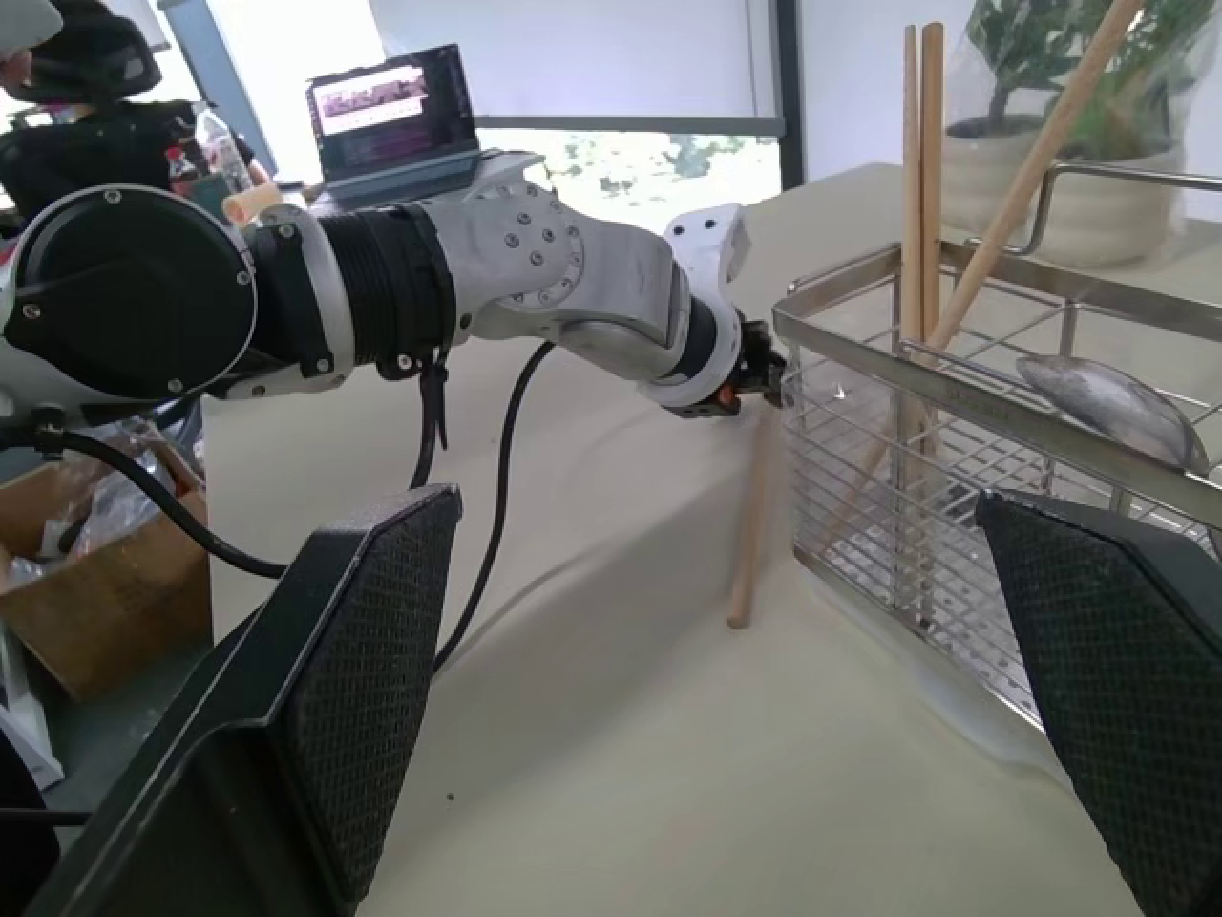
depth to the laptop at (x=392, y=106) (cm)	134.8
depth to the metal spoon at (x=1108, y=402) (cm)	18.6
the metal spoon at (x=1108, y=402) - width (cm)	1.6
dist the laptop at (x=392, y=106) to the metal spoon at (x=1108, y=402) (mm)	1408
